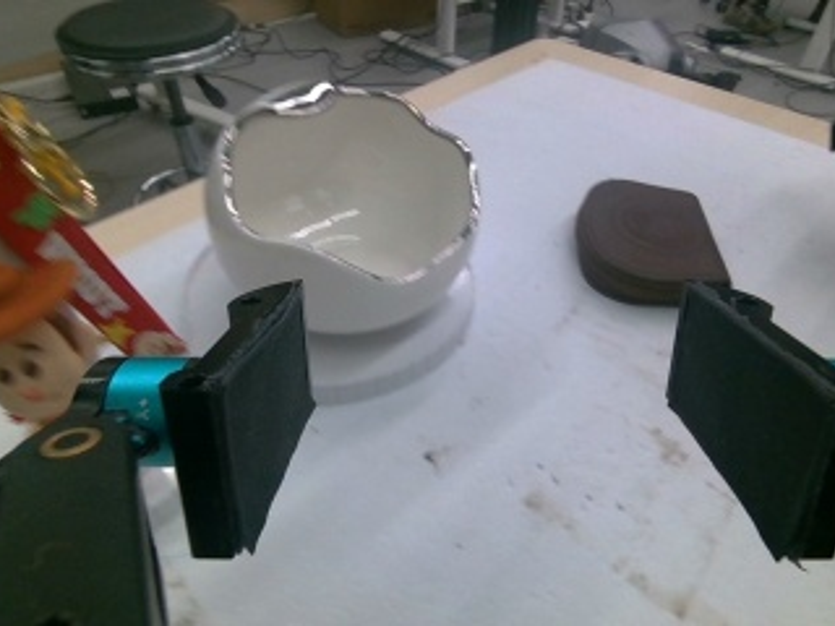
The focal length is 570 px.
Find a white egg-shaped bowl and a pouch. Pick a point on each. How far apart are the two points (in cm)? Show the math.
White egg-shaped bowl: pixel (345, 207), depth ≈ 32.6 cm
Pouch: pixel (651, 241), depth ≈ 35.0 cm
Gap in the image plane ≈ 18.5 cm
Depth gap = 35.0 − 32.6 = 2.4 cm
Total distance = √(gap in the image plane² + depth gap²) = √(18.5² + 2.4²) = 18.7 cm
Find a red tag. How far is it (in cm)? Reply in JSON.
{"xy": [71, 249], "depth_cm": 16.8}
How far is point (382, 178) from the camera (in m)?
0.323
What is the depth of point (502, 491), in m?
0.254
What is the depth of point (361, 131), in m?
0.308
